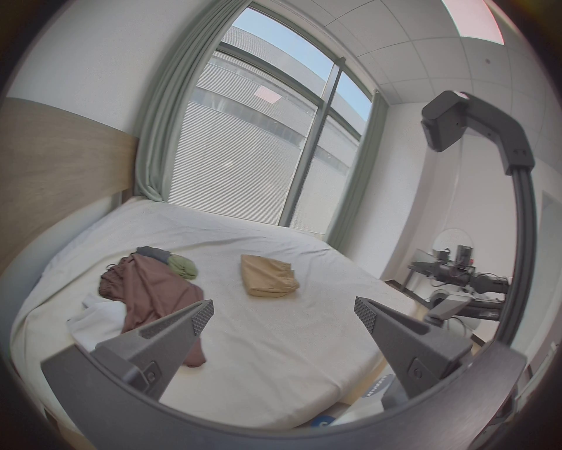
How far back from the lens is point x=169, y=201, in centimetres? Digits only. 124.0
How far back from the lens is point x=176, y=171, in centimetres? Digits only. 119.0
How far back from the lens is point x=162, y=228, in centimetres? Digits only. 71.2
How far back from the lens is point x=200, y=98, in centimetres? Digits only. 104.3
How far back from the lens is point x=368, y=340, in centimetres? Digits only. 44.1
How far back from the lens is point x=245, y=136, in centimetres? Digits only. 138.0
